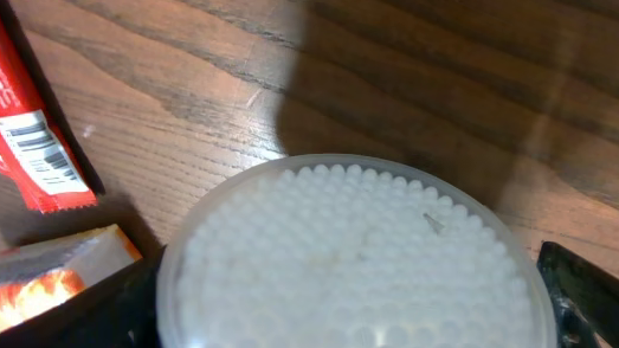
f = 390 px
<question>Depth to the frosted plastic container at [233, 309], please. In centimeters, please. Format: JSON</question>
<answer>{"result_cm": 7.2}</answer>
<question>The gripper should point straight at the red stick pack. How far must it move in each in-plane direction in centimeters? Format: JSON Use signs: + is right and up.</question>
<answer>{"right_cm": -11.2, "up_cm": 0.9}</answer>
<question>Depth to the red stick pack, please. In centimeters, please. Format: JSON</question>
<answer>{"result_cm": 13.2}</answer>
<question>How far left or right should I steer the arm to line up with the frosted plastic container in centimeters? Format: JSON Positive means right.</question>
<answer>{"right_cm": -2.3}</answer>
